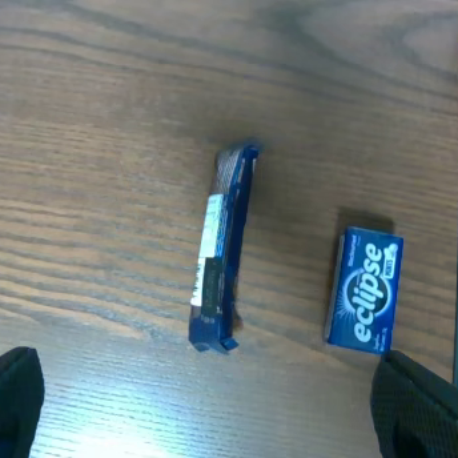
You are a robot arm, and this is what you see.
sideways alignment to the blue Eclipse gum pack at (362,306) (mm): right by 100
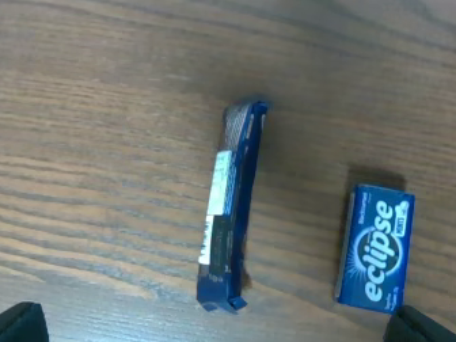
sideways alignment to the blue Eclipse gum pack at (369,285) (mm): right by 97
